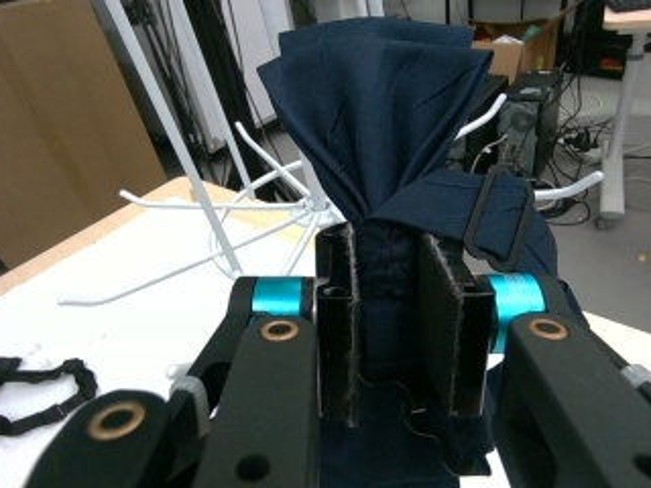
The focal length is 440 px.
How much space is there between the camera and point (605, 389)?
55 mm

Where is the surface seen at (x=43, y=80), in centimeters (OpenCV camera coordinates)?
(-105.2, -61.3, 167.6)

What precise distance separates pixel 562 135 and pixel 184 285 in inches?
72.10

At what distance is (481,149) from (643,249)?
0.593 metres

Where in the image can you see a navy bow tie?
(387, 131)

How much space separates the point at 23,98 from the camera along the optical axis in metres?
1.650

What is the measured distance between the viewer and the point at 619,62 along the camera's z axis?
224.7 cm

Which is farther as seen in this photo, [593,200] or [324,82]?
[593,200]

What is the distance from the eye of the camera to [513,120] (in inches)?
60.48

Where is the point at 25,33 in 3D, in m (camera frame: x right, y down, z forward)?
(-1.063, -0.748, 1.592)

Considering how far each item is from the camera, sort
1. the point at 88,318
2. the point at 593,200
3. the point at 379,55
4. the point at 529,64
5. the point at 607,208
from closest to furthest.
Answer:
the point at 379,55, the point at 88,318, the point at 607,208, the point at 593,200, the point at 529,64

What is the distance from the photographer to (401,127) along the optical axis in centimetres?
10.4

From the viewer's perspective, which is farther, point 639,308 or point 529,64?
point 529,64

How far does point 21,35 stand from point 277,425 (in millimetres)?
2015

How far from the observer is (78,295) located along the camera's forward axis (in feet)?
1.725

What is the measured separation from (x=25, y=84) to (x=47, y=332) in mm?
1564

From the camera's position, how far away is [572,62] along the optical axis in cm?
238.5

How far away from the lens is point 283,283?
8.9 centimetres
